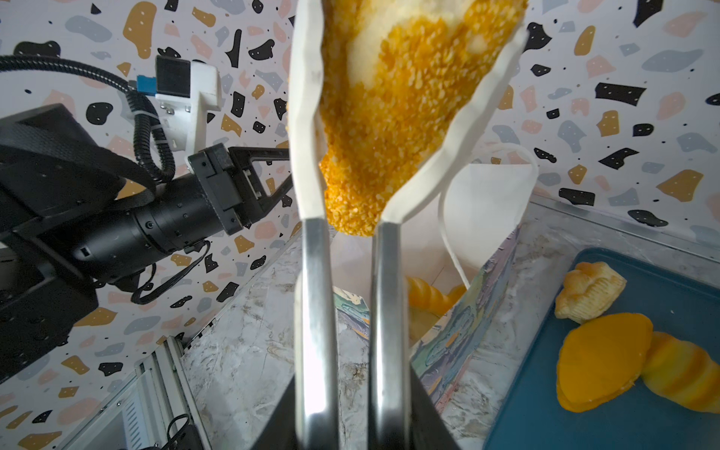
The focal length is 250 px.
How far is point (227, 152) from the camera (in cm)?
20.2
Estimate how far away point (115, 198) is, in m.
0.198
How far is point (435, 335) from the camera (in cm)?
19.3
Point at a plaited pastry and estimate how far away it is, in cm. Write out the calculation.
Pixel: (590, 290)
Opposite edges: (564, 318), (608, 266)
Size in pixels = √((608 - 564)² + (318 - 266)²) = 68 px
Actual size ≈ 8.7 cm
Depth = focal length × actual size / size in pixels = 250 × 8.7 / 68 = 32.0 cm
